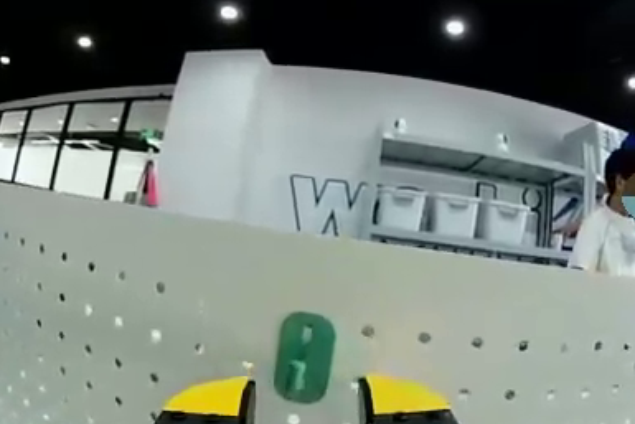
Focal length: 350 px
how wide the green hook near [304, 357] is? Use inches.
1.0 inches.
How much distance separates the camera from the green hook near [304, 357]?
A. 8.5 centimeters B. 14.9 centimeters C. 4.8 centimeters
B
